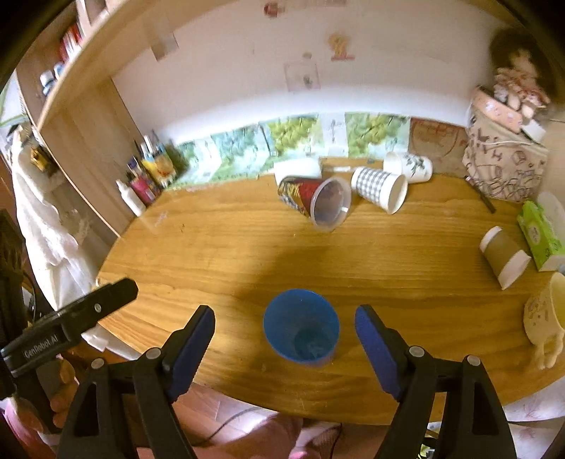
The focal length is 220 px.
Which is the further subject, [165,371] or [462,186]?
[462,186]

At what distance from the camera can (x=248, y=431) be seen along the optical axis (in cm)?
72.8

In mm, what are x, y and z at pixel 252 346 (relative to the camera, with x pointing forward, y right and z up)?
(273, -45, -131)

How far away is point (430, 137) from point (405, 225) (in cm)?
27.5

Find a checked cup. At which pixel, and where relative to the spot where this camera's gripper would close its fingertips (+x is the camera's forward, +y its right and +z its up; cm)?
[380, 189], offset (18.8, 15.0, 13.2)

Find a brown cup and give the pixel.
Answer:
(505, 256)

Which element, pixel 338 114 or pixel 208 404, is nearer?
pixel 338 114

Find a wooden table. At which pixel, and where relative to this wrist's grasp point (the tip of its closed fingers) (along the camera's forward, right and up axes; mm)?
(219, 254), offset (254, -121, 27)

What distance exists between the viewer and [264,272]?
33.8 centimetres

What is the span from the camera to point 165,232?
1.533ft

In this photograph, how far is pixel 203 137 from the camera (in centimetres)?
53.5

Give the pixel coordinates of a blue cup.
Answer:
[302,327]

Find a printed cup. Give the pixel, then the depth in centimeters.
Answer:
(313, 200), 30.4 centimeters

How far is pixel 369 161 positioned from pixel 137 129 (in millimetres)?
713

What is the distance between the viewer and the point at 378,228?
336 millimetres

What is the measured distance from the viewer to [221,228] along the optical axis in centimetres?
42.4

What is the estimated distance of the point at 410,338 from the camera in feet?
0.75

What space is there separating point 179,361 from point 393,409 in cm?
24.8

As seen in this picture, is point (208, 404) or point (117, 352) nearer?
point (117, 352)

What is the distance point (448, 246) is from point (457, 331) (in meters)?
0.14

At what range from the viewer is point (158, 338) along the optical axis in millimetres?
306

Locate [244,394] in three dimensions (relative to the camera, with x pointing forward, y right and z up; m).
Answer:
(0.233, -0.053, -0.188)
